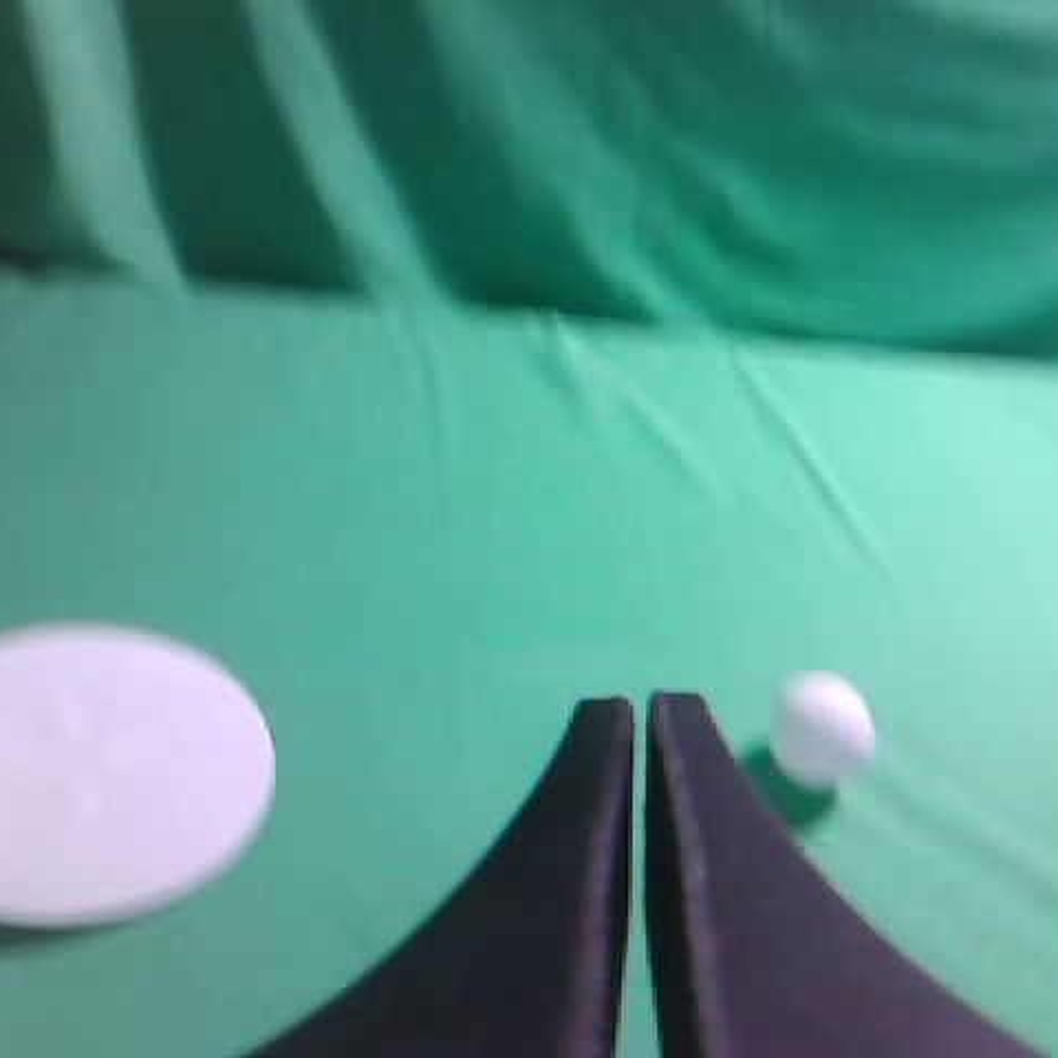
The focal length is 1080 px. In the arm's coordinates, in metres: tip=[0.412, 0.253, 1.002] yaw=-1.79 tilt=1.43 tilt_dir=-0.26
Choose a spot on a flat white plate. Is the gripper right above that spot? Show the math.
Flat white plate: pixel (82, 772)
Going straight down, the gripper lands: below the picture
Offset right in the picture: about -0.137 m
Offset up in the picture: about 0.168 m
Picture right, in the arm's axes = (cos(yaw), sin(yaw)) = (cos(-1.79), sin(-1.79)) = (-0.217, -0.976)
Picture up, in the arm's axes = (-sin(yaw), cos(yaw)) = (0.976, -0.217)
Move = offset right * picture right + offset up * picture up = -0.137 * (-0.217, -0.976) + 0.168 * (0.976, -0.217) = (0.194, 0.097) m
Target = tip + move = (0.412, 0.253) + (0.194, 0.097) = (0.606, 0.350) m
Length of the move = sqrt(0.194^2 + 0.097^2) = 0.217 m
Lined up (within 0.02 m)? 0.217 >= 0.02, so no
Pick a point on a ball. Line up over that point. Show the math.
Ball: pixel (825, 726)
Going straight down, the gripper lands: below the picture
Offset right in the picture: about 0.108 m
Offset up in the picture: about 0.216 m
Picture right, in the arm's axes = (cos(yaw), sin(yaw)) = (cos(-1.79), sin(-1.79)) = (-0.217, -0.976)
Picture up, in the arm's axes = (-sin(yaw), cos(yaw)) = (0.976, -0.217)
Move = offset right * picture right + offset up * picture up = 0.108 * (-0.217, -0.976) + 0.216 * (0.976, -0.217) = (0.187, -0.152) m
Target = tip + move = (0.412, 0.253) + (0.187, -0.152) = (0.599, 0.101) m
Length of the move = sqrt(0.187^2 + (-0.152)^2) = 0.241 m
Lined up before moving (within 0.02 m)? 0.241 >= 0.02, so no
